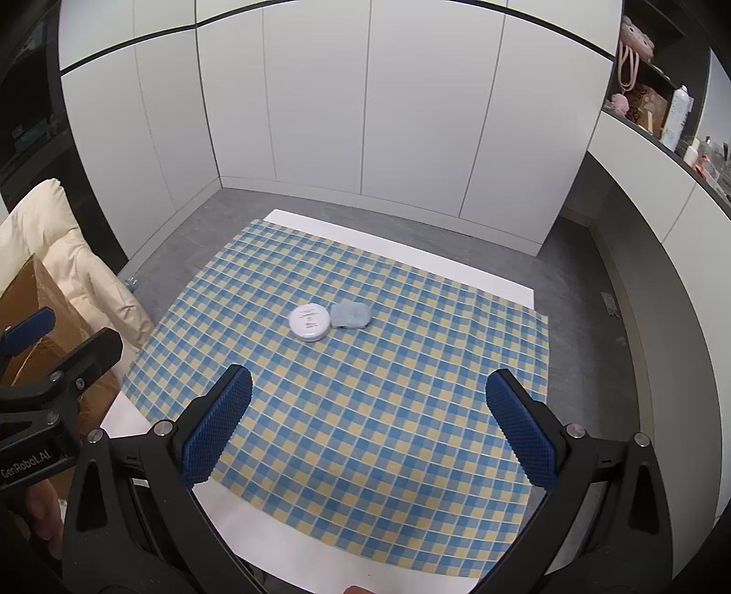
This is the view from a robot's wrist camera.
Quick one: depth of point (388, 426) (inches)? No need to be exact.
12 in.
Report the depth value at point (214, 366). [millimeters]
331 mm.
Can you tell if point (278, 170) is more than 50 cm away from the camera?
Yep.
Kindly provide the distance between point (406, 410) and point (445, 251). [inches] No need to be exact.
38 in.
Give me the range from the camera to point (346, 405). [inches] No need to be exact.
12 in.
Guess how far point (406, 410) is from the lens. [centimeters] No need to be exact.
31 cm.
